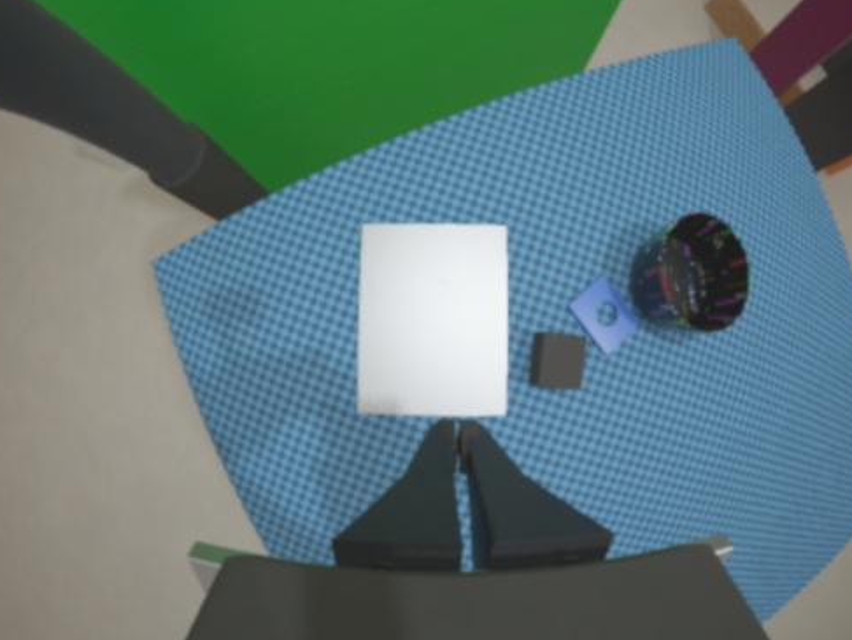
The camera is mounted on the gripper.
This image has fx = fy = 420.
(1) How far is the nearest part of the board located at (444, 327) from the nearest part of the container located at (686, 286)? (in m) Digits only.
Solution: 0.14
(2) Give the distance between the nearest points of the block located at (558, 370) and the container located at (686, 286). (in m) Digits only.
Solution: 0.08
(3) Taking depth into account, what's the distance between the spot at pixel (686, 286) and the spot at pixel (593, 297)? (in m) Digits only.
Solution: 0.12
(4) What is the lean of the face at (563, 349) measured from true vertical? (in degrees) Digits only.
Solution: 90
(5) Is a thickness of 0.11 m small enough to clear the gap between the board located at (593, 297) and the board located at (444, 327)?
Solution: no
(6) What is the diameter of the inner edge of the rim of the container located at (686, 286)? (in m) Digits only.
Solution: 0.12
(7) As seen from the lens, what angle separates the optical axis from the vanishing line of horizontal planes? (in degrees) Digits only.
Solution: 87
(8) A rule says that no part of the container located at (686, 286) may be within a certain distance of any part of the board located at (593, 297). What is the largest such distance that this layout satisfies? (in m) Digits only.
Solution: 0.01
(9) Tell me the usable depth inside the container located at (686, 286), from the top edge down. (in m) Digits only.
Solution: 0.08
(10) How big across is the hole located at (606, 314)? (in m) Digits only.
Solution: 0.03
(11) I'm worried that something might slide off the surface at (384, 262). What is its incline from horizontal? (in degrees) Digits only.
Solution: 0
